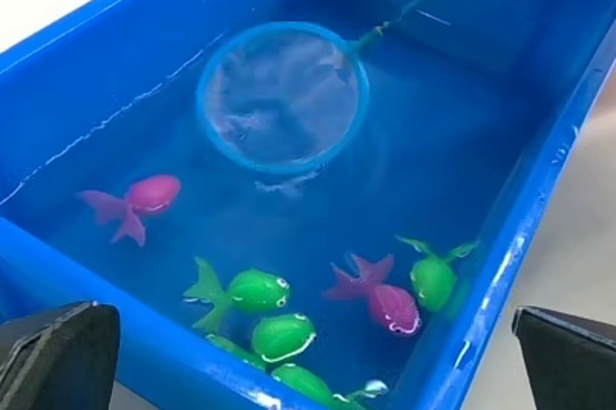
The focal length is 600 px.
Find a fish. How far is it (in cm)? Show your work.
Position in the image: (259, 291)
Opposite edges: (186, 291), (276, 310)
Apparent size = sqrt((276 - 186)^2 + (310 - 291)^2) = 92 px
True size: about 3.5 cm
Distance = focal length * true size / apparent size = 600 * 3.5 / 92 = 22.8 cm
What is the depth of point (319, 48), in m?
0.272
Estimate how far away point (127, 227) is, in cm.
24.0
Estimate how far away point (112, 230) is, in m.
0.239
